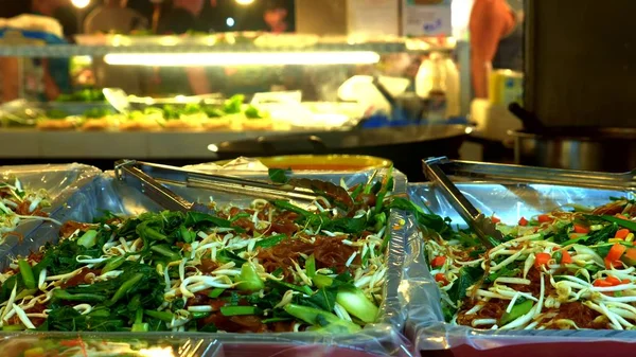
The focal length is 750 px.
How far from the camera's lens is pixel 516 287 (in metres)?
1.57

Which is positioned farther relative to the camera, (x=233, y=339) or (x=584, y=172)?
(x=584, y=172)

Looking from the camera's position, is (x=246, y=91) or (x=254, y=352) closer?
(x=254, y=352)

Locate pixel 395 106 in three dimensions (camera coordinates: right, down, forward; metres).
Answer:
(0.55, -0.51, 5.26)

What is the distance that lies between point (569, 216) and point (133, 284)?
1.21 metres

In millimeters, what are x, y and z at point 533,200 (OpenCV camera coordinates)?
(688, 71, 2393)

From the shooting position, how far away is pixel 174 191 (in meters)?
2.48

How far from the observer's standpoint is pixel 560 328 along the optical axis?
1.40 meters

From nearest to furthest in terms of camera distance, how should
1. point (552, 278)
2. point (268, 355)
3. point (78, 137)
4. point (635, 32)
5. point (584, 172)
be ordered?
point (268, 355)
point (552, 278)
point (584, 172)
point (635, 32)
point (78, 137)

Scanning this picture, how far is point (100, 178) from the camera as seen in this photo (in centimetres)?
257

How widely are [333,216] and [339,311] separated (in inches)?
28.2

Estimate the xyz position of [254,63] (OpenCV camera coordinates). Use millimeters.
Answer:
(-459, -842, 5465)

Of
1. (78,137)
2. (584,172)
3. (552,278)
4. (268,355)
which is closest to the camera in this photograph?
(268,355)

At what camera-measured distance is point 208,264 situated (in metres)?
1.64

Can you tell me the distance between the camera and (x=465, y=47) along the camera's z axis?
5293mm

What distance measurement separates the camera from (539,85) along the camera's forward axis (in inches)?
167

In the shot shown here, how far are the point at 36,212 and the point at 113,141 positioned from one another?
10.2 feet

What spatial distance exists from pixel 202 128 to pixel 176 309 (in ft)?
12.8

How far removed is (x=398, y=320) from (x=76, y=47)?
14.9 feet

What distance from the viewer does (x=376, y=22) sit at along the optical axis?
5602mm

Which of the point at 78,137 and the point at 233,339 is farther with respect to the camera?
the point at 78,137

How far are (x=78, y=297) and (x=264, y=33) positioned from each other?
13.9 feet

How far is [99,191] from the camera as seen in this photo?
253 cm
